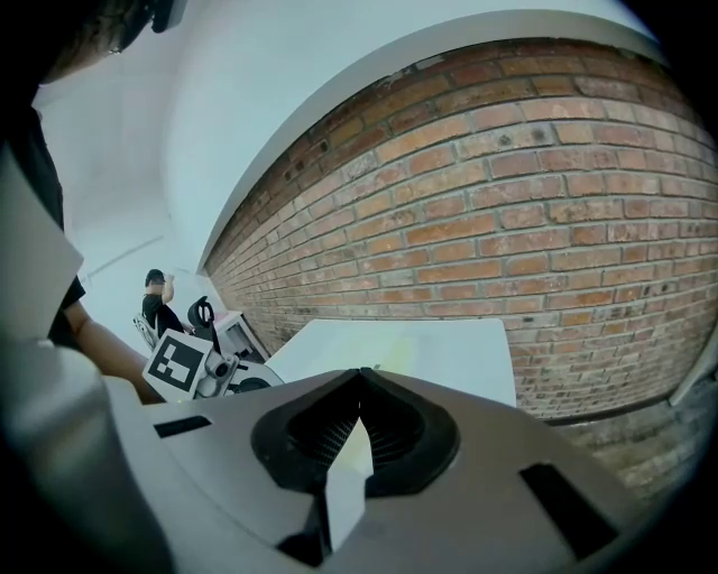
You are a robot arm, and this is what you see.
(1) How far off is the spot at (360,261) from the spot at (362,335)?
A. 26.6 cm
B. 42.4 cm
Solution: A.
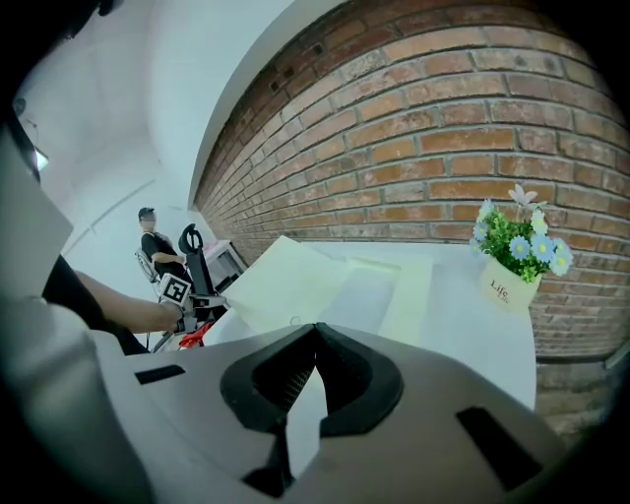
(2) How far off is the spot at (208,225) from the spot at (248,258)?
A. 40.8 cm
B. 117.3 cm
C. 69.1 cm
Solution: B.
